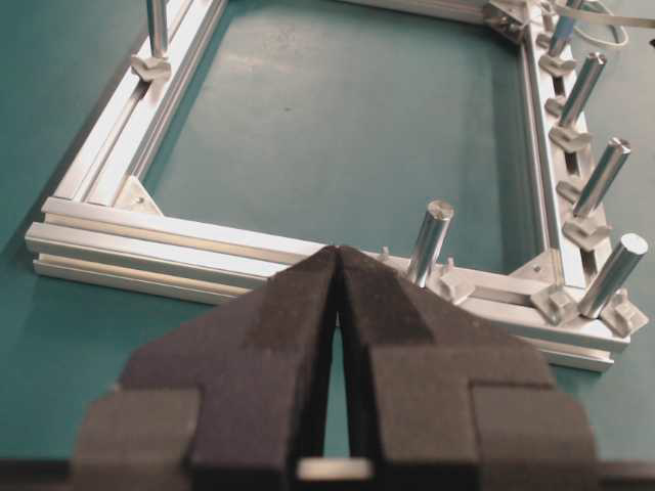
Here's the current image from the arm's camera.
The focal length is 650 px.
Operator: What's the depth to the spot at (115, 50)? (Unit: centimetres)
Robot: 48.8 cm
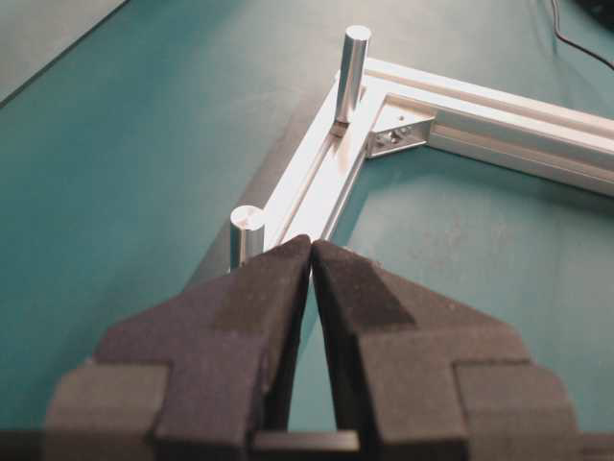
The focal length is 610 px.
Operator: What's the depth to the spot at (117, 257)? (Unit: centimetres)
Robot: 29.9 cm
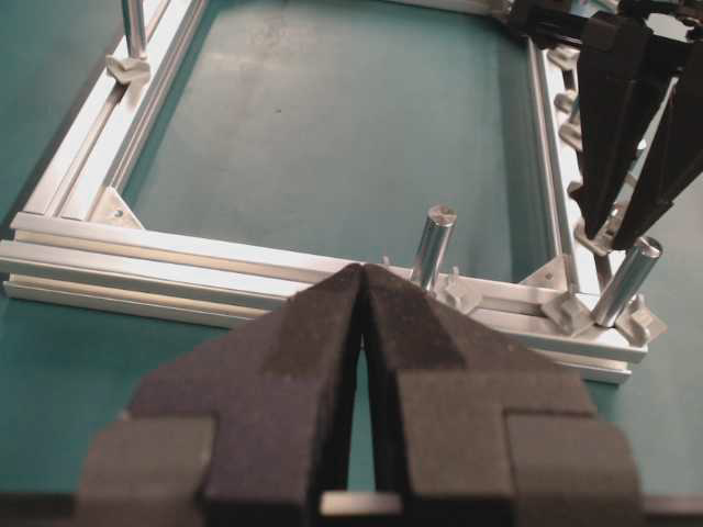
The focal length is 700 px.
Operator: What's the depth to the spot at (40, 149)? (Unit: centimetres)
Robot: 41.1 cm
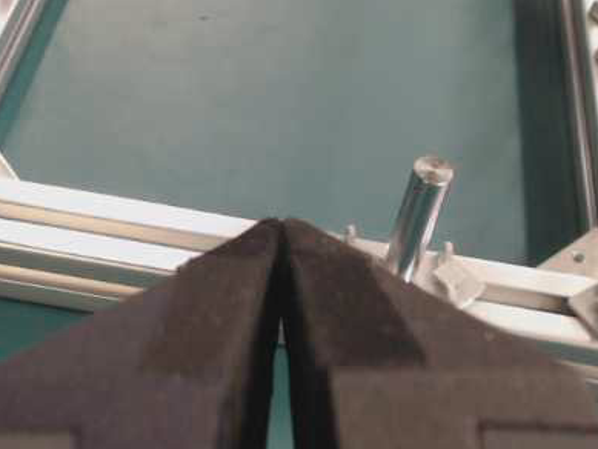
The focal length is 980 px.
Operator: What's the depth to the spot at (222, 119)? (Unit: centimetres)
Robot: 41.7 cm
